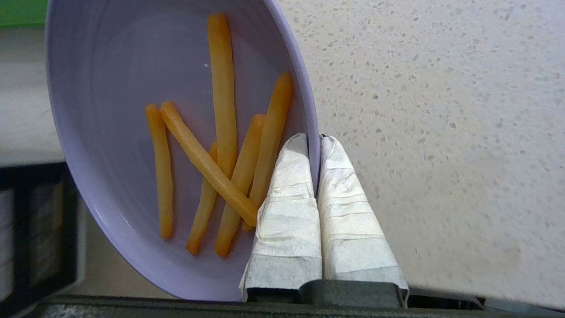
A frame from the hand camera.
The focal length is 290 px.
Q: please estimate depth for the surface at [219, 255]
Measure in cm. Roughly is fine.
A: 18 cm
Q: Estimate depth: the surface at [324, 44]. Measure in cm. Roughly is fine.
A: 21 cm
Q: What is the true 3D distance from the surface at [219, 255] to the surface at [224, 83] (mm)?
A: 105 mm
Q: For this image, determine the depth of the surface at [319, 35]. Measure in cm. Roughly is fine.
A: 21 cm
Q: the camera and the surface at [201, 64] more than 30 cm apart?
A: No
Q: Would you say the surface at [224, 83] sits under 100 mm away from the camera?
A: No
